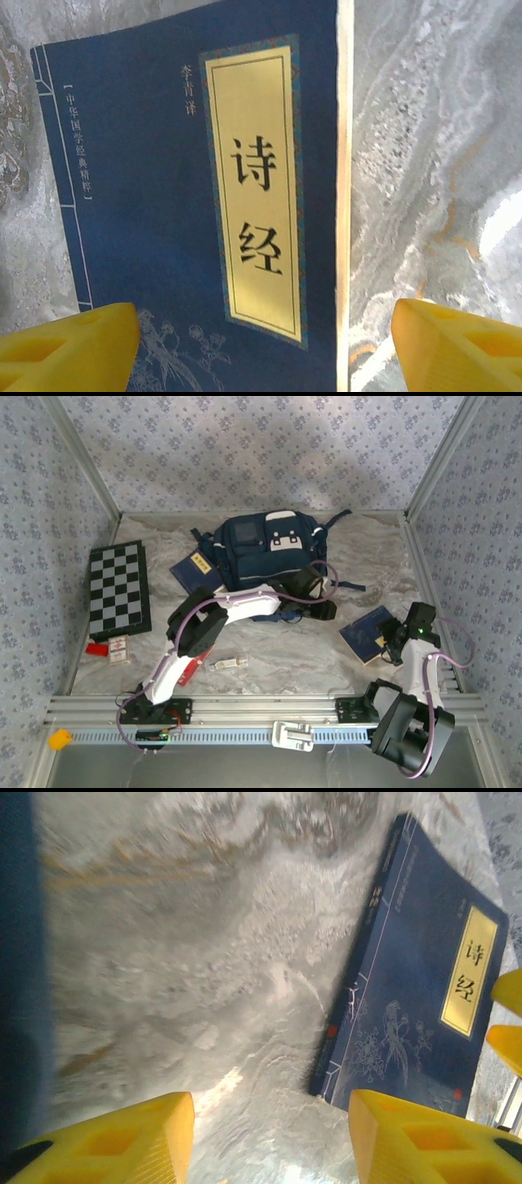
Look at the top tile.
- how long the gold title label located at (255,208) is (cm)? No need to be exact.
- 9 cm
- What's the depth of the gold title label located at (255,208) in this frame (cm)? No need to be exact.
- 10 cm
